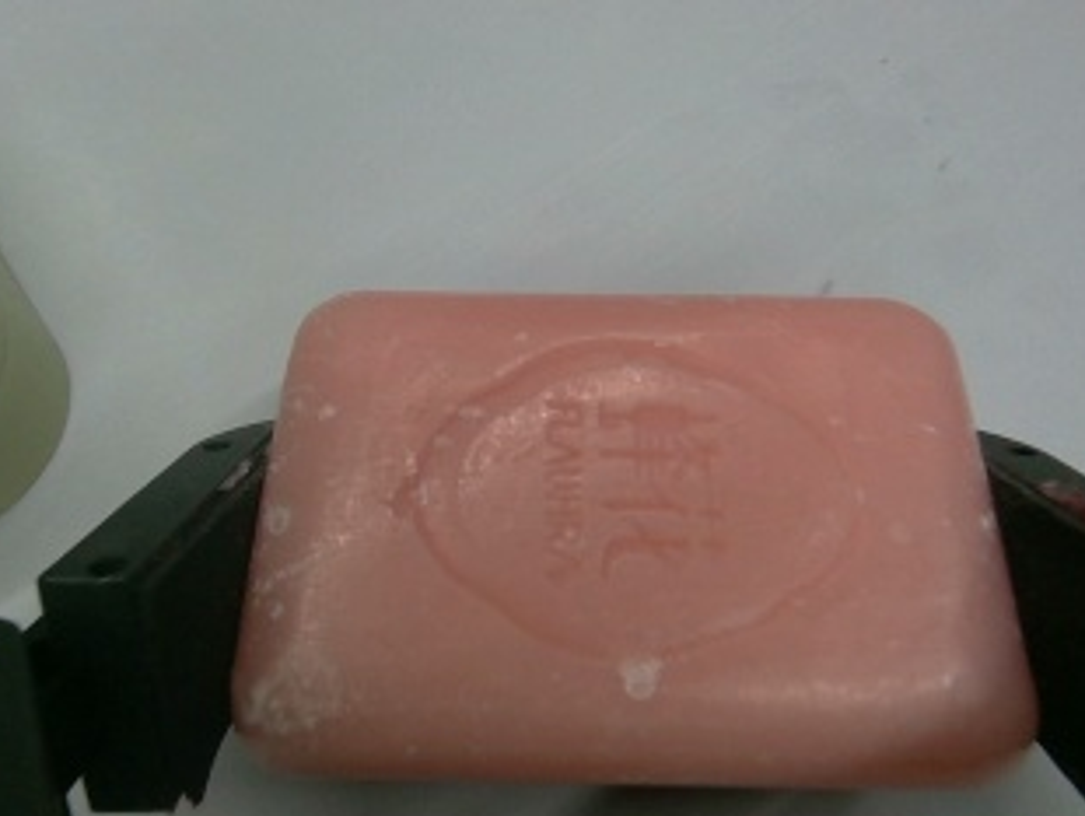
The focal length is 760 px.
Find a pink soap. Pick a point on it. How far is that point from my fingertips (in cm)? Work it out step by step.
Where the fingertips would meet: pixel (593, 471), depth ≈ 11.4 cm
Pink soap: pixel (628, 569), depth ≈ 6.4 cm
Forward = object depth - fingertip depth = 6.4 - 11.4 = -5.0 cm
Right of the fingertips ≈ -0.1 cm
Down from the fingertips ≈ 0.5 cm
Total distance = sqrt(forward^2 + right^2 + down^2) = sqrt((-5.0)^2 + (-0.1)^2 + 0.5^2) = 5.0 cm
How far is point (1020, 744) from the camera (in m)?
0.064
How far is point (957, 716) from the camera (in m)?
0.062
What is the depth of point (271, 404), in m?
0.111
